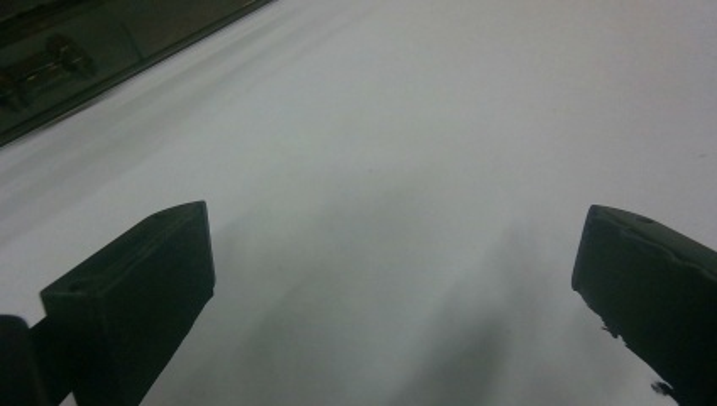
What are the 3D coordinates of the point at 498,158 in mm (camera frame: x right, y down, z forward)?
(57, -19, 150)

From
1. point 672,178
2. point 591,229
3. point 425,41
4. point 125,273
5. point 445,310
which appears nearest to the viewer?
point 125,273

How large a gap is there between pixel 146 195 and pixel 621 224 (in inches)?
5.80

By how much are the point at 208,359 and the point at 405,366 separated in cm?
5.9

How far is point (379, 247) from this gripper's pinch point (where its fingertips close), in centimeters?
1.8

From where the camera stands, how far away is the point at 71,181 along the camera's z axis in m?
0.139

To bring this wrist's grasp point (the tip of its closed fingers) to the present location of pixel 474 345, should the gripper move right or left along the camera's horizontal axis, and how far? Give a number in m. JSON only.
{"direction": "right", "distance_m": 0.027}

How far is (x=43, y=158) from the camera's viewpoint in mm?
143

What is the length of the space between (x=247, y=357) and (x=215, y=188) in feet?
0.207

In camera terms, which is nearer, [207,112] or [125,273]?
[125,273]

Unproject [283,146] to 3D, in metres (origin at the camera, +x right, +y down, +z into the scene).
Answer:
(-0.031, -0.023, 0.150)

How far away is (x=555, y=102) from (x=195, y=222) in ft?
0.528

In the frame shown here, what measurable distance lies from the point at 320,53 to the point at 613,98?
139mm

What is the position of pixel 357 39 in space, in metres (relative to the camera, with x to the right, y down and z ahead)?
(-0.001, -0.082, 0.184)

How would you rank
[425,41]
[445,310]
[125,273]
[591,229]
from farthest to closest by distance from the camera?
[425,41], [445,310], [591,229], [125,273]

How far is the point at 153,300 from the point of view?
66mm

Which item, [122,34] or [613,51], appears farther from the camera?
[613,51]

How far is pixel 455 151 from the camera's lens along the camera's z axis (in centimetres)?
15.1

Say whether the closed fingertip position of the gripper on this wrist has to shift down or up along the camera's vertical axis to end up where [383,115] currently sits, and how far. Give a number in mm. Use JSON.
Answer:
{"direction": "up", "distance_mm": 45}

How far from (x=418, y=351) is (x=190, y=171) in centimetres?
10.6

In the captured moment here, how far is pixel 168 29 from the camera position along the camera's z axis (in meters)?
0.163

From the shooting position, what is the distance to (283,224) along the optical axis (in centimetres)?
13.3

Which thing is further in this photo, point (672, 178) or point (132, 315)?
point (672, 178)

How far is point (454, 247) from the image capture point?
0.130 metres

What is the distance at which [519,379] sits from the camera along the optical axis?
11.0cm

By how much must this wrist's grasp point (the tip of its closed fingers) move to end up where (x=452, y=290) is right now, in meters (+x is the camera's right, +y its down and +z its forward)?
(0.022, 0.022, 0.009)

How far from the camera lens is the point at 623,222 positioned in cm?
7.5
